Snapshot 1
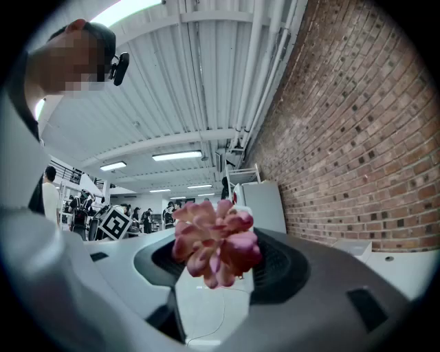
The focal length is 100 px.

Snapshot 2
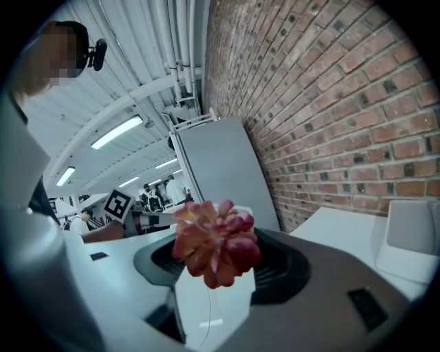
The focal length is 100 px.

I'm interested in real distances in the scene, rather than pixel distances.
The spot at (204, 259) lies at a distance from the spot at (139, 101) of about 240.9 centimeters.
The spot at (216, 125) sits 73.6 centimeters from the camera.
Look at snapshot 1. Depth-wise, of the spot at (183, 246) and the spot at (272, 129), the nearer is the spot at (183, 246).
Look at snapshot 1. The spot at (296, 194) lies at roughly 102.3 centimeters from the camera.
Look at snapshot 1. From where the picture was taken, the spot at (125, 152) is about 209.9 centimeters away.
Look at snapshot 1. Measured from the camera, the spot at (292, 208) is 109.4 centimeters away.
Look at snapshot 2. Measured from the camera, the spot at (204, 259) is 7.0 centimeters away.
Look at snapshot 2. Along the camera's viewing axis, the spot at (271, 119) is 55.7 centimeters out.
